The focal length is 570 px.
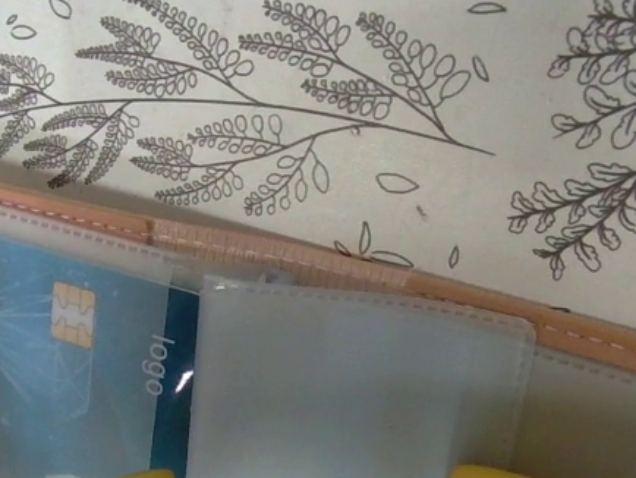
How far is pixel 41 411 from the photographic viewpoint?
0.344ft

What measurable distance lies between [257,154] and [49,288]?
0.142ft

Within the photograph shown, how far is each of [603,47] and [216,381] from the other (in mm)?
75

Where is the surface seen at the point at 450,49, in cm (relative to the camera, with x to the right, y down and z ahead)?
(1.9, -2.7, 8.5)

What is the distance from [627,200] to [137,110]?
3.21 inches

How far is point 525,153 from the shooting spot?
83mm

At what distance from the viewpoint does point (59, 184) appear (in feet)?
0.372

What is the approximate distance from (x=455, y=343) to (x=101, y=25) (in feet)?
0.271

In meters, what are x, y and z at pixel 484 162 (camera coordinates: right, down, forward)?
(0.024, -0.011, 0.085)

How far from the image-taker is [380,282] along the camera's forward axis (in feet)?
0.296

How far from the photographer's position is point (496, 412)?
85 millimetres

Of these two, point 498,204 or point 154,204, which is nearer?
point 498,204

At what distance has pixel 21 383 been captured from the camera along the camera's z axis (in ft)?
0.345

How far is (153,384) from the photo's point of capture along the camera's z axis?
9.7 centimetres

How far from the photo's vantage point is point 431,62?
8.6 centimetres

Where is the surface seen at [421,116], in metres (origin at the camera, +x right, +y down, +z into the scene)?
(0.015, -0.018, 0.088)

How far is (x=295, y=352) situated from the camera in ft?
0.294

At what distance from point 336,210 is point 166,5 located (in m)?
0.046

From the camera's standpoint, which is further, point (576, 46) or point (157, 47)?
point (157, 47)
